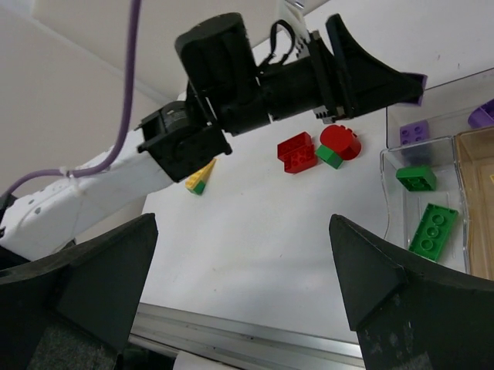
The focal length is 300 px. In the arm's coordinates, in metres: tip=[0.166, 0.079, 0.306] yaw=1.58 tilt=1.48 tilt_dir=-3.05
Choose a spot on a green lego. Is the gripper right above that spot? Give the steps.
Green lego: pixel (433, 233)
Where the gripper would land: (431, 307)
Offset right in the image ≈ 0.029 m
Offset up in the image ≈ 0.076 m
Image right, in the arm's axes = (cos(yaw), sin(yaw)) = (cos(1.58), sin(1.58)) = (-0.009, 1.000)
Image up, in the arm's axes = (-sin(yaw), cos(yaw)) = (-1.000, -0.009)
Move = offset right × image right + offset up × image up = 0.029 × (-0.009, 1.000) + 0.076 × (-1.000, -0.009) = (-0.076, 0.028) m
Goal = tip + move = (0.166, 0.079) + (-0.076, 0.028) = (0.090, 0.107) m
Distance to move = √((-0.076)² + 0.028²) = 0.081 m
Lined up (within 0.02 m)? 0.081 ≥ 0.02, so no
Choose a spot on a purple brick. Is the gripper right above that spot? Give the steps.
Purple brick: pixel (412, 132)
Where the gripper would land: (431, 307)
Offset right in the image ≈ 0.046 m (measured parallel to the ground, though from here the point appears left of the landing spot)
Offset up in the image ≈ 0.210 m
Image right, in the arm's axes = (cos(yaw), sin(yaw)) = (cos(1.58), sin(1.58)) = (-0.009, 1.000)
Image up, in the arm's axes = (-sin(yaw), cos(yaw)) = (-1.000, -0.009)
Move = offset right × image right + offset up × image up = 0.046 × (-0.009, 1.000) + 0.210 × (-1.000, -0.009) = (-0.210, 0.044) m
Goal = tip + move = (0.166, 0.079) + (-0.210, 0.044) = (-0.044, 0.123) m
Distance to move = √((-0.210)² + 0.044²) = 0.215 m
Lined up (within 0.02 m)? 0.215 ≥ 0.02, so no
